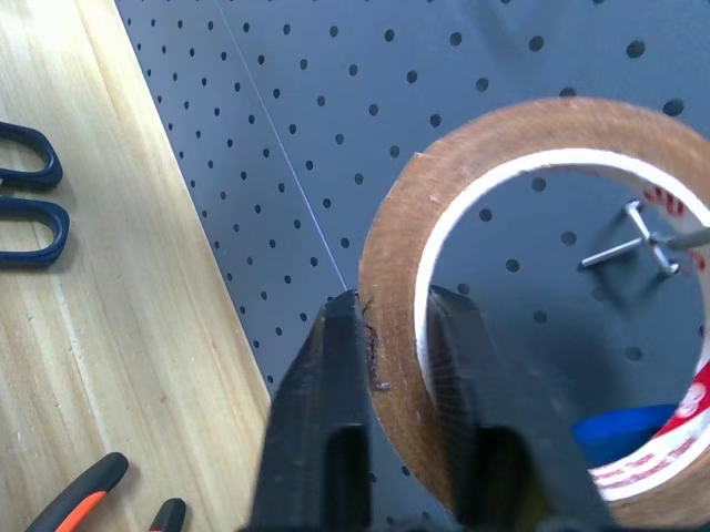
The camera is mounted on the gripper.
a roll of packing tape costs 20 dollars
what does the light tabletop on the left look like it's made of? wood
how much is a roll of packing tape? 20 dollars
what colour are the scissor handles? dark blue
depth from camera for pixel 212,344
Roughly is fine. 11 inches, roughly.
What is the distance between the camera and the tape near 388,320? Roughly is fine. Somewhere near 3 inches.
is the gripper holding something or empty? holding something
